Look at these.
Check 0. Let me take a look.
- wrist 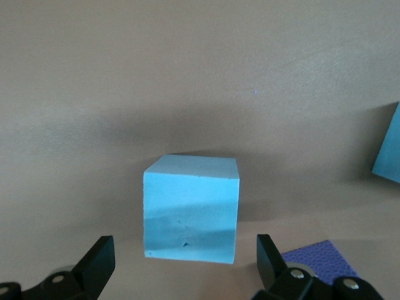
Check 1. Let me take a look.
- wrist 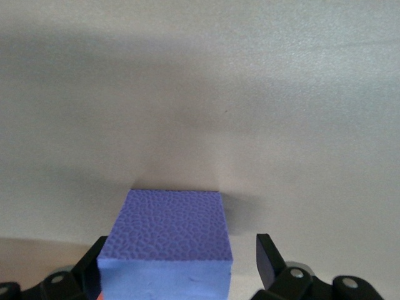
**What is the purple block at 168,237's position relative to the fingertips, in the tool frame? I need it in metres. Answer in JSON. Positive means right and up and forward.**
{"right_m": -0.006, "up_m": 0.022, "forward_m": -0.043}

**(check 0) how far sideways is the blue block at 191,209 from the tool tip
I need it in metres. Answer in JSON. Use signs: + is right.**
{"right_m": 0.005}

